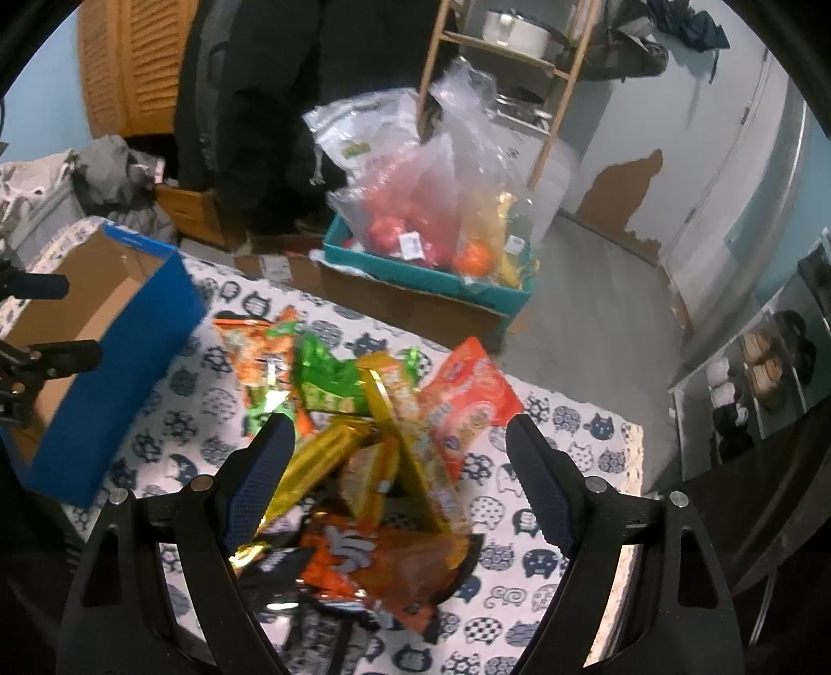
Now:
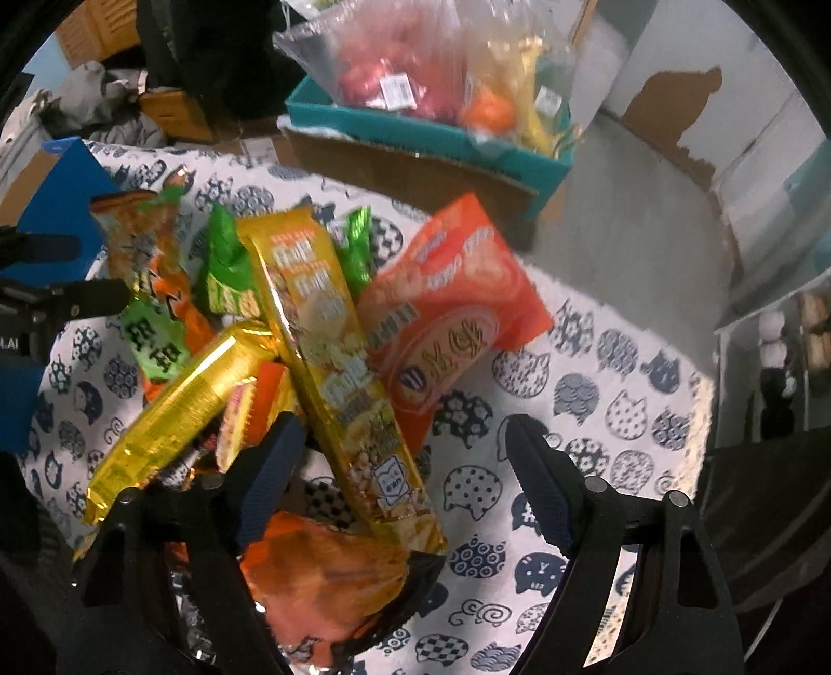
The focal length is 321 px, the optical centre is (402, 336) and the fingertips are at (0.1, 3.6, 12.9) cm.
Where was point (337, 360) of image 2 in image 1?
[417, 433]
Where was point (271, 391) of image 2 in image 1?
[387, 452]
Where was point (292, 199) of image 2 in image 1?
[356, 334]
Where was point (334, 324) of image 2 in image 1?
[414, 415]
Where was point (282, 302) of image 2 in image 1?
[391, 404]
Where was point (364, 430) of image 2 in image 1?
[432, 469]
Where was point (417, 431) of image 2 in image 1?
[456, 472]
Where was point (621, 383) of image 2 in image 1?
[571, 438]
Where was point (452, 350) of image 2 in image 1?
[472, 426]
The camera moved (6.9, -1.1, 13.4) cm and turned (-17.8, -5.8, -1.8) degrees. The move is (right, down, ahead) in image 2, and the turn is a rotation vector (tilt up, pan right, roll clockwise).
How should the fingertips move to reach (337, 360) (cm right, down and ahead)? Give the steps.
Same point in image 1: (417, 433)
Lens distortion: small
Corrected for the turn = (417, 433) rotated by (17.8, 5.8, 1.8) degrees = (447, 332)
Disparity in x = 447 - 337 = 110 px
Pixels from centre = 447 - 402 = 45 px
Depth = (focal length * move right - pixels from centre * move ahead) / disparity = (321 * 6.9 - 45 * 13.4) / 110 = (2214.9 - 603) / 110 = 1611.9 / 110 = 14.7 cm
Right of the camera = (x - centre x) * depth / focal length = (337 - 402) * 14.7 / 321 = -3.0 cm
Down from the camera = (y - centre y) * depth / focal length = (360 - 336) * 14.7 / 321 = 1.1 cm
Offset = (right, down, depth) - fingertips = (-3.0, 1.1, 14.7) - (0.1, 3.6, 12.9) = (-3.1, -2.5, 1.8) cm
Is that point where the fingertips would close? no
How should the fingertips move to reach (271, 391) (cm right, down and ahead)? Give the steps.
Same point in image 1: (387, 452)
Lens distortion: small
Corrected for the turn = (387, 452) rotated by (17.8, 5.8, 1.8) degrees = (418, 348)
Disparity in x = 418 - 271 = 147 px
Pixels from centre = 418 - 402 = 16 px
Depth = (focal length * move right - pixels from centre * move ahead) / disparity = (321 * 6.9 - 16 * 13.4) / 147 = (2214.9 - 214.4) / 147 = 2000.5 / 147 = 13.6 cm
Right of the camera ≈ -6.0 cm
Down from the camera ≈ 2.5 cm
Offset = (right, down, depth) - fingertips = (-6.0, 2.5, 13.6) - (0.1, 3.6, 12.9) = (-6.1, -1.1, 0.7) cm
Is that point where the fingertips would close? no
